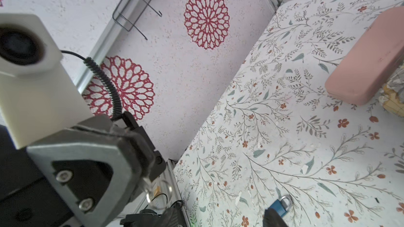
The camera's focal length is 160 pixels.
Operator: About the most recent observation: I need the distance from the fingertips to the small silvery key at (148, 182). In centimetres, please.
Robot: Roughly 4.4 centimetres.
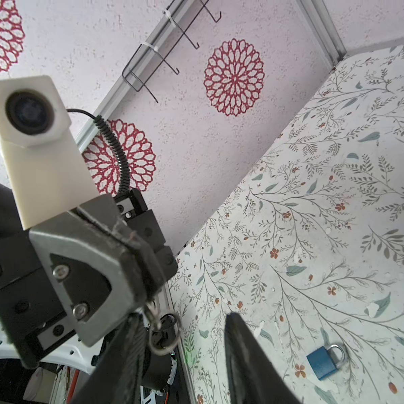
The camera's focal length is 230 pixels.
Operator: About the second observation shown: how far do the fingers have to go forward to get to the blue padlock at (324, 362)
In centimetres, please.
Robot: That'd be 9.0 centimetres.
